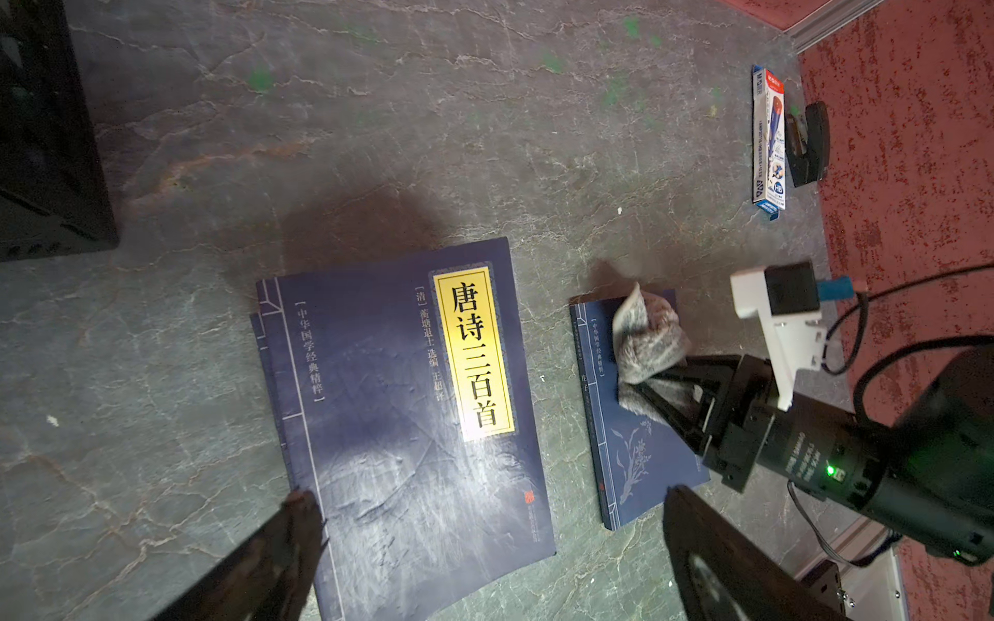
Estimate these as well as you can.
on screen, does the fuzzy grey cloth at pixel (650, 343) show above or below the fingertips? above
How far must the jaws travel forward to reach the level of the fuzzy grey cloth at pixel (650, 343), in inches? 7.2
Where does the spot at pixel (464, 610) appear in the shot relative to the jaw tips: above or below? below
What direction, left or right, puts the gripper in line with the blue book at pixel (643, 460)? right
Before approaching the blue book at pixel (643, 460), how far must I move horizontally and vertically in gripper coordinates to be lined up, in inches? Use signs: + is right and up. [5.5, -6.9]
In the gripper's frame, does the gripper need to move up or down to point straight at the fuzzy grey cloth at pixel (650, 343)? down
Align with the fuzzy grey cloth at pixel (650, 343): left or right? right
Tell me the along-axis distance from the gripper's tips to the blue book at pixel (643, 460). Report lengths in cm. 16.6
